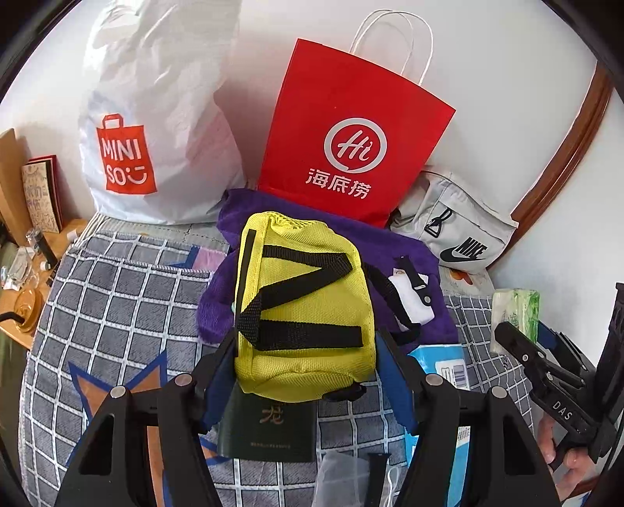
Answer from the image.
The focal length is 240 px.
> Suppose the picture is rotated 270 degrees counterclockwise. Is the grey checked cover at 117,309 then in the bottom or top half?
top
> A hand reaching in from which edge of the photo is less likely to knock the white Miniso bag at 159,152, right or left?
right
